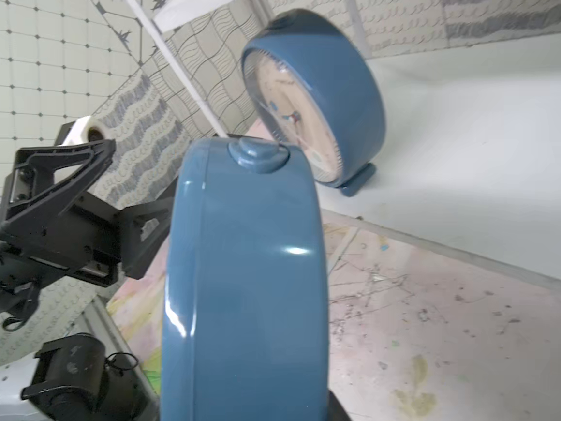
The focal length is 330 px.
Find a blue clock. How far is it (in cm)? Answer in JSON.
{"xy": [310, 82], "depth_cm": 19.5}
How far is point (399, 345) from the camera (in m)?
0.33
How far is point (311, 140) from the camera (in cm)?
26.3
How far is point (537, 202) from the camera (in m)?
0.18
